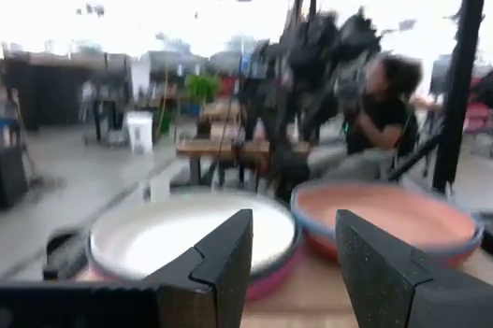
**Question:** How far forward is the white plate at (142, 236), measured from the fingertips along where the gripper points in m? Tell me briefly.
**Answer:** Close to 0.169 metres.

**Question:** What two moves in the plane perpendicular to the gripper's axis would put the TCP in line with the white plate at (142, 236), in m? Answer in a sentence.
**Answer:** You'd move 0.141 metres left and 0.113 metres down.

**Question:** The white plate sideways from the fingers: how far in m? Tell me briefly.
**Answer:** Looks like 0.141 metres left.

